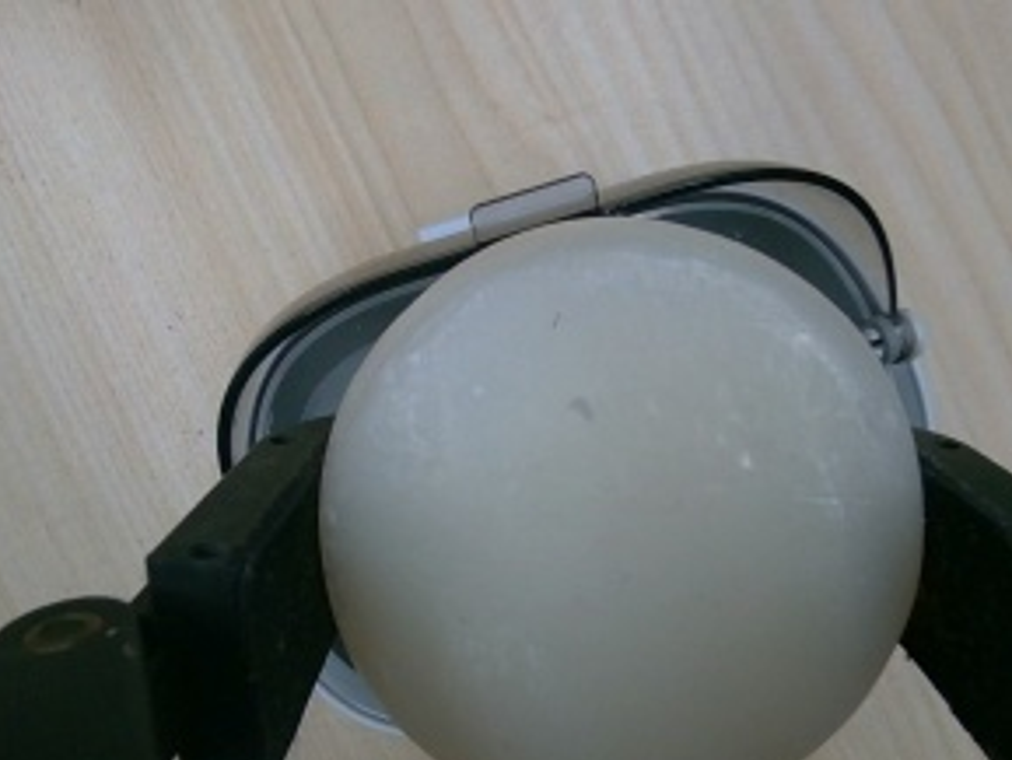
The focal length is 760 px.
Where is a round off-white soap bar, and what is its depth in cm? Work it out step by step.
Position in the image: (625, 478)
Endpoints: (323, 518), (919, 518)
Apparent size = 919 - 323 = 596 px
Real size ≈ 6.2 cm
Depth = focal length · real size / apparent size = 760 · 6.2 / 596 = 7.9 cm
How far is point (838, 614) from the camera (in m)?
0.077
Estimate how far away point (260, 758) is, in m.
0.070
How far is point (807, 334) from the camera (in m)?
0.075
